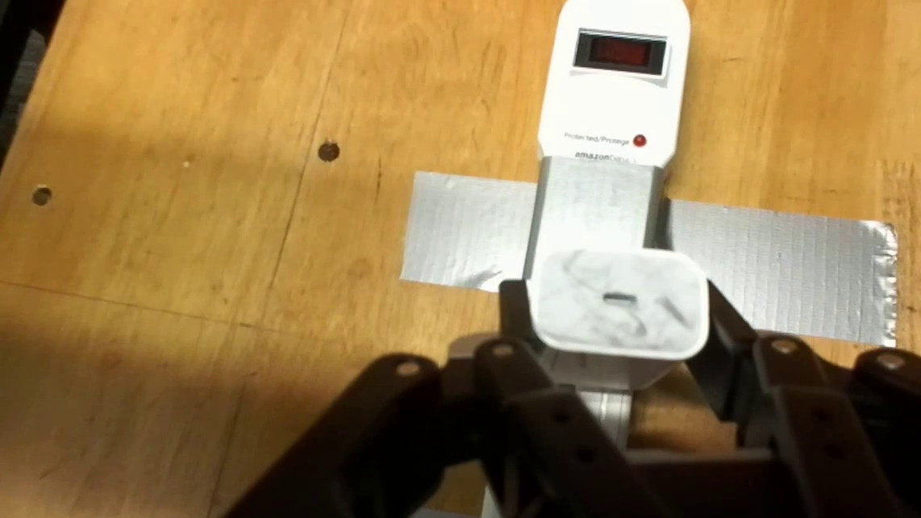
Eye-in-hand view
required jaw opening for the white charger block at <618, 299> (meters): 0.026
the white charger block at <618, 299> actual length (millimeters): 42
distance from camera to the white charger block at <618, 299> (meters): 0.140
